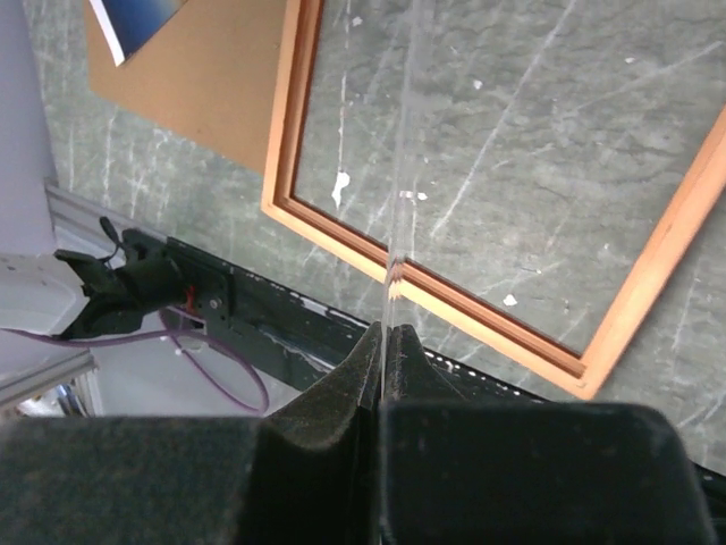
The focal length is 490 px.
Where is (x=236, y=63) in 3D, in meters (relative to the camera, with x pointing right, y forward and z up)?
(-0.115, 0.460, 0.191)

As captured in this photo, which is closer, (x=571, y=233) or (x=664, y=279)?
(x=664, y=279)

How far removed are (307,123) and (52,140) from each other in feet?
1.552

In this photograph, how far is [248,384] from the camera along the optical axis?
615mm

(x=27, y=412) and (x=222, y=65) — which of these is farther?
(x=27, y=412)

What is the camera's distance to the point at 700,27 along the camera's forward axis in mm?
251

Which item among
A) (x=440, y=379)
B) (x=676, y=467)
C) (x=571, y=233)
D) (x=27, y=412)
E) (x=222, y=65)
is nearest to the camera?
(x=676, y=467)

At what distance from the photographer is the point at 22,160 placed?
0.729 meters

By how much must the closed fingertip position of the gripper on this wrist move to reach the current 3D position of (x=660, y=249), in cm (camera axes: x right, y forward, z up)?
(17.6, 14.0, 3.3)

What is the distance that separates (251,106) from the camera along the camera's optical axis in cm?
46.7

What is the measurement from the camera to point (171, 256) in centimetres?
61.2

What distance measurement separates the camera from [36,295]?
46.4 centimetres

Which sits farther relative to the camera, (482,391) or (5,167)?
(5,167)

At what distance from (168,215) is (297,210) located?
0.720 feet

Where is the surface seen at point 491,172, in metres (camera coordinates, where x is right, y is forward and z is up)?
(0.094, 0.350, 0.073)

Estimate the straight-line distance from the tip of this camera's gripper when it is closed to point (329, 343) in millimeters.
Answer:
366

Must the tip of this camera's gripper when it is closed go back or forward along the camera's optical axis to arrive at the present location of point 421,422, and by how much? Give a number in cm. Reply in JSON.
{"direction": "back", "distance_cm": 11.6}

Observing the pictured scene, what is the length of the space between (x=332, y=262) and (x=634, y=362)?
27.2 cm

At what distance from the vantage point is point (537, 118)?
1.046 ft

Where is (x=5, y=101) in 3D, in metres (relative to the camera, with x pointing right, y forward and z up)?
(-0.465, 0.686, 0.223)

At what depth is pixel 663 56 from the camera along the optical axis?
26.5cm

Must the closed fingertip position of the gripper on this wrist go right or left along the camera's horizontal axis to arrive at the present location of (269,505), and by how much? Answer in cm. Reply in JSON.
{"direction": "left", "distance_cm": 1.6}

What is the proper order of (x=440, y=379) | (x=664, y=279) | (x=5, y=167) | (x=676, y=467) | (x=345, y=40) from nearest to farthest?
(x=676, y=467) → (x=440, y=379) → (x=664, y=279) → (x=345, y=40) → (x=5, y=167)

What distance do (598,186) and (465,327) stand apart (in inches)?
5.87

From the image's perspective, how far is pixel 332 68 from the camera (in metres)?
0.404

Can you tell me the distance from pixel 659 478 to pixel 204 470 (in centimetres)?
2.9

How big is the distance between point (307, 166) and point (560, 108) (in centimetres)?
23.0
